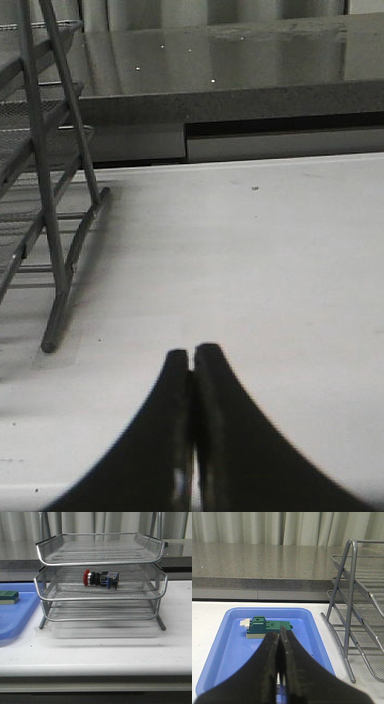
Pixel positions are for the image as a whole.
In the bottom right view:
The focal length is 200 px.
distance from camera to the spot at (238, 640)	518 millimetres
camera distance the spot at (292, 623) minus the spot at (285, 664)	514 millimetres
the spot at (216, 650) depth value	445 millimetres
depth to the tray @ (236, 644)	504 millimetres
depth order the spot at (296, 630) vs the spot at (355, 695) - farther	the spot at (296, 630)
est. distance the spot at (292, 623) to the tray @ (236, 644)	181 millimetres
the spot at (300, 534) z distance from camera	1190 millimetres
d(the spot at (238, 640), the spot at (355, 695))	485 millimetres
